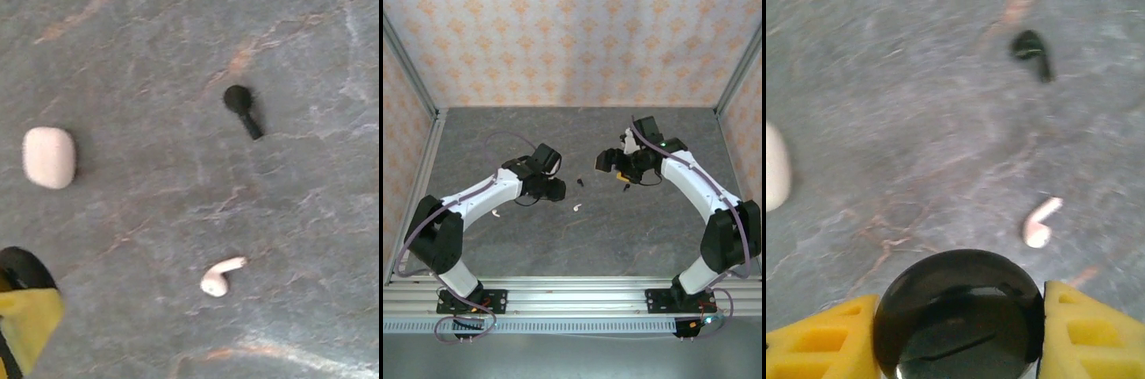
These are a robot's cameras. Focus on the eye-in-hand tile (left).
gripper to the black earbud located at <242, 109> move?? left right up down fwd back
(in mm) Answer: Right 28 mm; up 10 mm; forward 177 mm
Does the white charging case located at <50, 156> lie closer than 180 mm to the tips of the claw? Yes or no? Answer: No
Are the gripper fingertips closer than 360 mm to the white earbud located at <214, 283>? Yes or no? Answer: Yes
